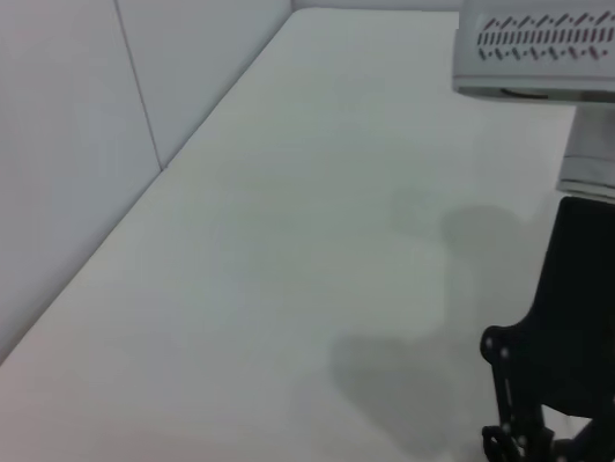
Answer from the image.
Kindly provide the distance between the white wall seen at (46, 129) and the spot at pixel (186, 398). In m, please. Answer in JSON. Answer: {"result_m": 0.225}
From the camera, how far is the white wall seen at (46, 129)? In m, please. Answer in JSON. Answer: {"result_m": 0.521}
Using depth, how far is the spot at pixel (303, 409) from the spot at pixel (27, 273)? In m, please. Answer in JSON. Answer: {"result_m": 0.234}
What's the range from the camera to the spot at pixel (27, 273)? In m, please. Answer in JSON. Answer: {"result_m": 0.524}
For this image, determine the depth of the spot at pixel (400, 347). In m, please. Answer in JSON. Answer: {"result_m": 0.481}
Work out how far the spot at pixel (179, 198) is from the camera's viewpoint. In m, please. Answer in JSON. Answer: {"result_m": 0.641}
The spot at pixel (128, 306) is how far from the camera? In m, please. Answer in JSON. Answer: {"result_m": 0.535}
